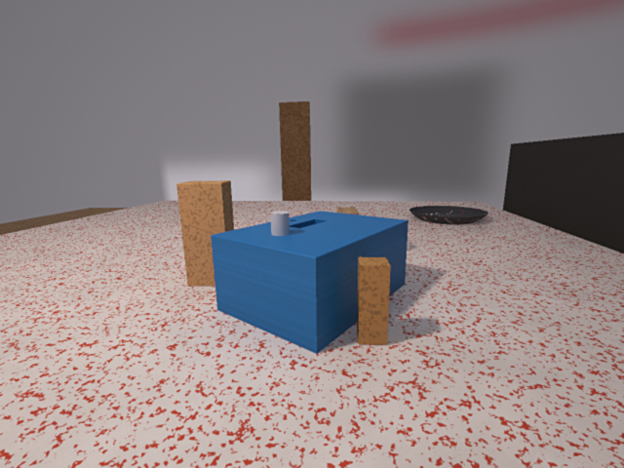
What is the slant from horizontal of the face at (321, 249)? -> 1 degree
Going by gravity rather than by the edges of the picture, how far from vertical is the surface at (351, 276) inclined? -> 0 degrees
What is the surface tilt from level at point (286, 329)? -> 90 degrees
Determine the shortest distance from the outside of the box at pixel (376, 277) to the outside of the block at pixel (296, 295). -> 0.9 cm
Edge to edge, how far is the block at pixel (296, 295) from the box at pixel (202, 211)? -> 4.1 cm
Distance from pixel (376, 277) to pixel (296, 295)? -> 6.2 cm
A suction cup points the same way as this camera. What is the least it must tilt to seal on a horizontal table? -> 77 degrees
